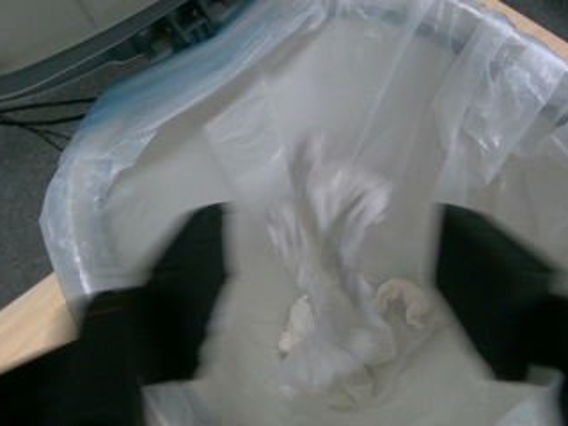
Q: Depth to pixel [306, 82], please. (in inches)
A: About 9 in from the camera.
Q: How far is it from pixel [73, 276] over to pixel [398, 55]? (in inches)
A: About 7 in.
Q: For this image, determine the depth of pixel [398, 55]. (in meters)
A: Roughly 0.18 m.
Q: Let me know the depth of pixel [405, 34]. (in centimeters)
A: It's roughly 18 cm from the lens.
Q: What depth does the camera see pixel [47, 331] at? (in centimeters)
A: Depth: 39 cm.
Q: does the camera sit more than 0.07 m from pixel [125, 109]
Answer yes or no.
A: yes
